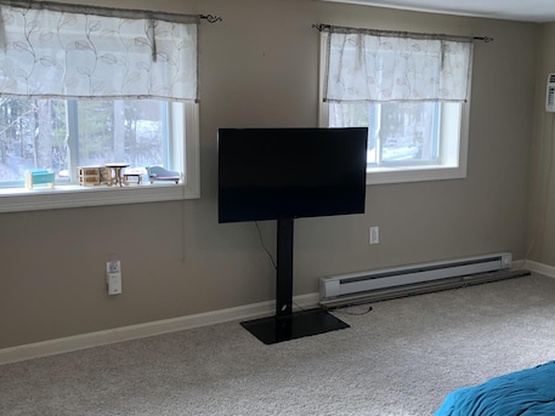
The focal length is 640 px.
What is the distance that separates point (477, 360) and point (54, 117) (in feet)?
9.35

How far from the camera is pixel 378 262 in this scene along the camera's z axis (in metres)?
4.94

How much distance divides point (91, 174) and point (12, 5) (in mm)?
1002

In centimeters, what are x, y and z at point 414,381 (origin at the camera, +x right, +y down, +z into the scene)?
(75, 95, 346)

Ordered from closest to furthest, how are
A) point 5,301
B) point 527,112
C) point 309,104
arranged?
point 5,301, point 309,104, point 527,112

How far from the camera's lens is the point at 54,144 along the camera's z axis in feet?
12.5

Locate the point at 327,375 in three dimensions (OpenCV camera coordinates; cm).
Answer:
(28, 92, 353)

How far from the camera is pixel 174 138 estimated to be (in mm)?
4128

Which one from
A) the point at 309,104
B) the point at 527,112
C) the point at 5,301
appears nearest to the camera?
the point at 5,301

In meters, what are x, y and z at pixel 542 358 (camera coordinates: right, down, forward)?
(1.57, 0.90, 3.73)

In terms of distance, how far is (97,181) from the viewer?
389cm

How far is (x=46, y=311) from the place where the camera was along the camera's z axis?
3.82 metres

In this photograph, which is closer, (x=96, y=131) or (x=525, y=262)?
(x=96, y=131)

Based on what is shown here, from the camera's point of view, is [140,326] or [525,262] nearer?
[140,326]

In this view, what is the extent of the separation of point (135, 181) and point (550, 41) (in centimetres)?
360

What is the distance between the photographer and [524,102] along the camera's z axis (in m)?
5.36

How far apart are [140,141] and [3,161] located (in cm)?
79

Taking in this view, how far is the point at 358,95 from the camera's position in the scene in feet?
15.0

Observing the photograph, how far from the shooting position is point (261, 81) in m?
4.23

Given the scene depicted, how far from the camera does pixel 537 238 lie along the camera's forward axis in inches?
217

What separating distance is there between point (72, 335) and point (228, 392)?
44.9 inches

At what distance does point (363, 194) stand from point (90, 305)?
188 cm
